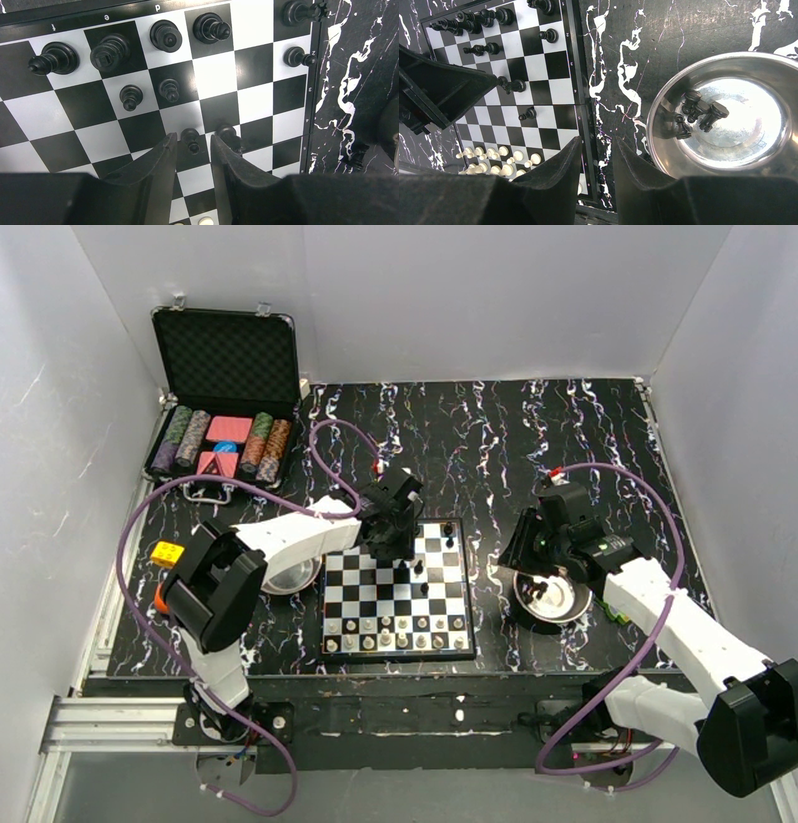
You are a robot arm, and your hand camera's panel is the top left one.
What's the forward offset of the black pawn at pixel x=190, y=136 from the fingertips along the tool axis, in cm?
0.8 cm

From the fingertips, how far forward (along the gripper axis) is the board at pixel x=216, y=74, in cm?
3.9 cm

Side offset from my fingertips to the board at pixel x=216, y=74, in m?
Right by 0.018 m

